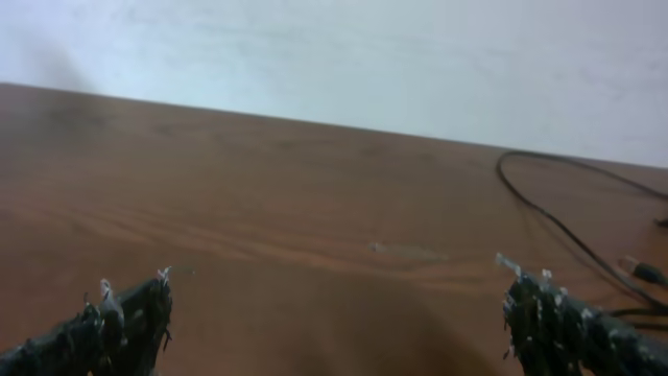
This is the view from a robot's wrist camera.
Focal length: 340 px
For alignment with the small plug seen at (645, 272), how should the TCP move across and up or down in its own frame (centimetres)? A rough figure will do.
Right by 32 cm; down by 15 cm.
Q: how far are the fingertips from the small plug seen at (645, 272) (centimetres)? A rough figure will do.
42 cm.
